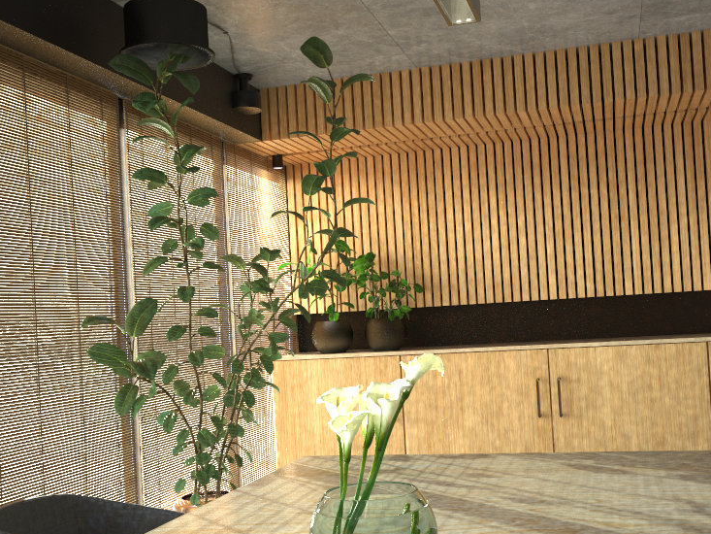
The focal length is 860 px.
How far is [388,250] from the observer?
816 cm

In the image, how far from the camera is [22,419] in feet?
14.6

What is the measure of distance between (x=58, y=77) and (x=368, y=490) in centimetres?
388

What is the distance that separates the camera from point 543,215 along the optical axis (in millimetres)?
7754

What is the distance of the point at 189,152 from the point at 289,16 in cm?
116

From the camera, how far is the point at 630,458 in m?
3.45

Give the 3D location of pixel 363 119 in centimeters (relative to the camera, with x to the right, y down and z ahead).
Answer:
(6, -117, 691)

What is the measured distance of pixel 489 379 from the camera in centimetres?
703

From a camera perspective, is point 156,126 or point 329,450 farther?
point 329,450

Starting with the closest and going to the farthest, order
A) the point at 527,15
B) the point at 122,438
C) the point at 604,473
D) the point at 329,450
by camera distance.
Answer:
the point at 604,473
the point at 122,438
the point at 527,15
the point at 329,450

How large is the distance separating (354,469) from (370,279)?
3.96 meters

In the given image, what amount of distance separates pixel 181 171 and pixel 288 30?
4.59 ft

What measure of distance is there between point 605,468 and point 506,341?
454cm

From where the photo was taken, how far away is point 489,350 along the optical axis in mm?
7060

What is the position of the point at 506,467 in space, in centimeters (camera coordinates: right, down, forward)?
(61, 81, 343)

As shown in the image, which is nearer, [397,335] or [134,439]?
[134,439]

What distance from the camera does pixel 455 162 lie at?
7.81m

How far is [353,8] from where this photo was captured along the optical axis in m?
5.42

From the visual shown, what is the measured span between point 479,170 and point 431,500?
5.18 meters

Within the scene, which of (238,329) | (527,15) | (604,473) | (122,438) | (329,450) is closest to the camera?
(604,473)

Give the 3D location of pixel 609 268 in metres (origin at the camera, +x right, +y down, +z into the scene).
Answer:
(2.20, 0.01, 7.37)

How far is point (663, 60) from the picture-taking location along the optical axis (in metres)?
6.24
